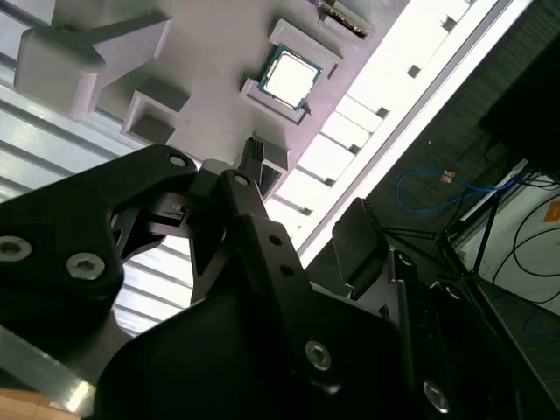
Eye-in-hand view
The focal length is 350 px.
How far does the camera sit from the cpu at (x=289, y=77)? In cm, please. Roughly is fine. Leave out the unit. 26
Guess how far point (x=489, y=119) is from the lens. In cm, please. Roughly is fine. Leave out the unit. 116
How far is the cpu at (x=289, y=77) located from point (x=264, y=234)? In cm, please. Roughly is fine. Leave out the unit. 20
What's the straight distance from point (x=258, y=17) over to point (x=254, y=90)? In cm, please. Roughly is fine. Leave out the unit. 5
Estimate the distance between the camera and point (x=264, y=234). In cm, please. Roughly is fine. Leave out the unit. 9
How far away from the viewer does point (x=100, y=107) sit? In cm, please. Roughly is fine. Leave out the unit. 29
depth check: point (x=254, y=90) vs point (x=106, y=165), which is farther point (x=254, y=90)
